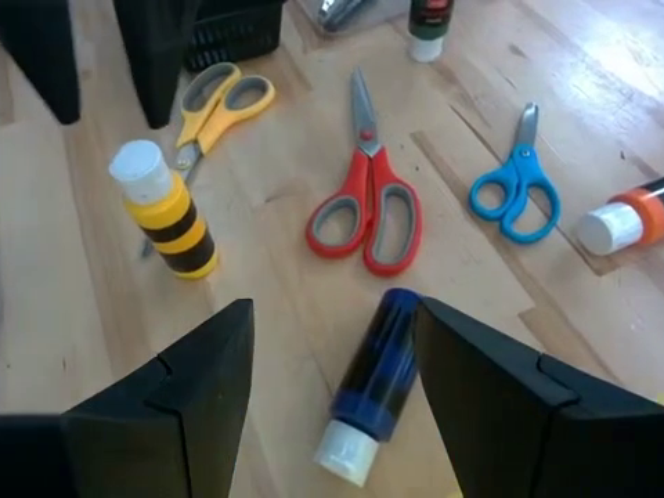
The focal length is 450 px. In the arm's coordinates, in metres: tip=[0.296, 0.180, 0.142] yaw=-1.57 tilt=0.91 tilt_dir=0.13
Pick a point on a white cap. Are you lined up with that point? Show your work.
White cap: pixel (347, 448)
Where the gripper would land if it went straight down: (366, 417)
Error right in the picture ≈ -0.009 m
Error up in the picture ≈ -0.014 m
Picture right, in the arm's axes = (cos(yaw), sin(yaw)) = (cos(-1.57), sin(-1.57)) = (0.001, -1.000)
Picture up, in the arm's axes = (-sin(yaw), cos(yaw)) = (1.000, 0.001)
Move = error right × picture right + error up × picture up = -0.009 × (0.001, -1.000) + (-0.014) × (1.000, 0.001) = (-0.014, 0.009) m
New position = tip + move = (0.296, 0.180) + (-0.014, 0.009) = (0.282, 0.189) m
Distance to move = √((-0.014)² + 0.009²) = 0.017 m
Lined up (within 0.02 m)? 0.017 < 0.02, so yes
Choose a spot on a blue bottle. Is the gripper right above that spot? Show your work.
Blue bottle: pixel (381, 374)
Where the gripper would land if it went straight down: (366, 417)
Error right in the picture ≈ 0.009 m
Error up in the picture ≈ 0.020 m
Picture right, in the arm's axes = (cos(yaw), sin(yaw)) = (cos(-1.57), sin(-1.57)) = (0.001, -1.000)
Picture up, in the arm's axes = (-sin(yaw), cos(yaw)) = (1.000, 0.001)
Move = error right × picture right + error up × picture up = 0.009 × (0.001, -1.000) + 0.020 × (1.000, 0.001) = (0.020, -0.009) m
New position = tip + move = (0.296, 0.180) + (0.020, -0.009) = (0.316, 0.171) m
Distance to move = √(0.020² + (-0.009)²) = 0.022 m
Lined up (within 0.02 m)? 0.022 ≥ 0.02, so no
